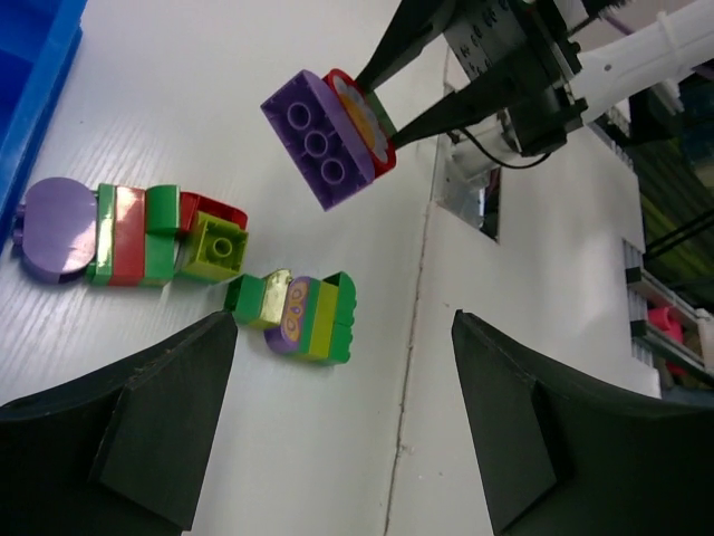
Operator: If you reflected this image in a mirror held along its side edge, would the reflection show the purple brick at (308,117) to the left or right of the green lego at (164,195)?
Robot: left
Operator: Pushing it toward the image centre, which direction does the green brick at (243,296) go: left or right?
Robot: right
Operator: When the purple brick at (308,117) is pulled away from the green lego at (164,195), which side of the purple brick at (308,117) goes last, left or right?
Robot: left
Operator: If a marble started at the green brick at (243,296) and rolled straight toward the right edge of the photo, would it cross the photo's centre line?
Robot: yes
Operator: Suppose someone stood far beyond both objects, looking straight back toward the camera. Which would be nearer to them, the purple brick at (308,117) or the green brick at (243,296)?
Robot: the green brick
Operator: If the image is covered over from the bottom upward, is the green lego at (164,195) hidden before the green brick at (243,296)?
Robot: no
